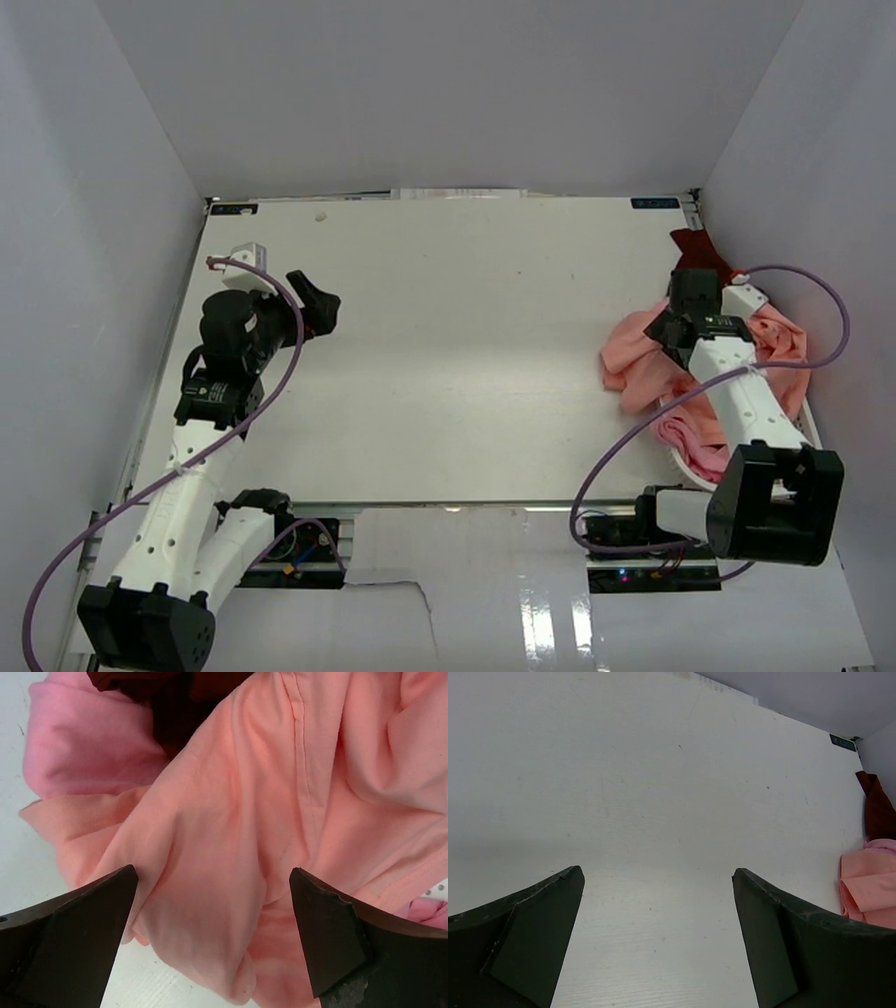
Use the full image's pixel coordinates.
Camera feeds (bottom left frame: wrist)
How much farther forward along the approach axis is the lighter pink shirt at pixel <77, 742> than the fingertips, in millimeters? 58 millimetres.
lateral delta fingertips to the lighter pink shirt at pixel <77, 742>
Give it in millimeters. 76 millimetres to the left.
